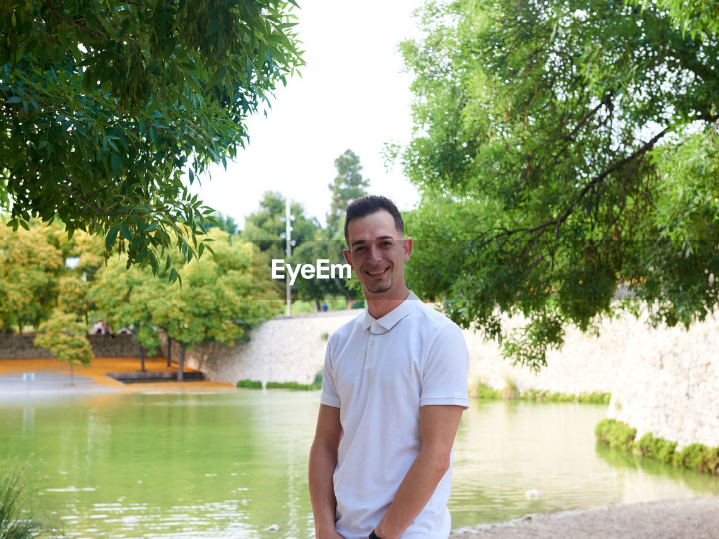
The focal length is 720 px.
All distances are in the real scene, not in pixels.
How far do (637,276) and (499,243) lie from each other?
112cm

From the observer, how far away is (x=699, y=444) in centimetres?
1018

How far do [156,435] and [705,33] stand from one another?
11.8m

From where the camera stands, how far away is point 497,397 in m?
21.2

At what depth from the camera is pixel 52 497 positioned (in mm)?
7927

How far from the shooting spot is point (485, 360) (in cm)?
2173

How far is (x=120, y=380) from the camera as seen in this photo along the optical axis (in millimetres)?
28363

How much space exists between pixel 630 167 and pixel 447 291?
182 cm

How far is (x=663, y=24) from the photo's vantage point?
4669 mm

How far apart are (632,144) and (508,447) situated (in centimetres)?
704

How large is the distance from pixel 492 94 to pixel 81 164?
4.20m

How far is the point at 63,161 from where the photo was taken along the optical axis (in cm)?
266

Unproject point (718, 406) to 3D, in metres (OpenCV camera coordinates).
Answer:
(4.95, 1.89, 9.83)

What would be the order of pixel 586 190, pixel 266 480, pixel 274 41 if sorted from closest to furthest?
pixel 274 41 < pixel 586 190 < pixel 266 480

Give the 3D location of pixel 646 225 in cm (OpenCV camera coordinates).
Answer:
(215, -33, 534)

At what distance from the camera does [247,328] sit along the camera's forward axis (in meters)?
29.8

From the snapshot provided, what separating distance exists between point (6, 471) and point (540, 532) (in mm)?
7143

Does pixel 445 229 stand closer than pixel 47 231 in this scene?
Yes

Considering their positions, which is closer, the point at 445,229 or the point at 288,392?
the point at 445,229

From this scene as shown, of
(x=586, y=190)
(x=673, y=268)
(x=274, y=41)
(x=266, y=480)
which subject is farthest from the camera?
(x=266, y=480)

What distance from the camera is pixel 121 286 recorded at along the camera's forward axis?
27733 millimetres

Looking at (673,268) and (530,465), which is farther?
(530,465)

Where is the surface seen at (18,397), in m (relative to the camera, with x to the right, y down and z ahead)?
(-10.20, 3.84, 21.74)
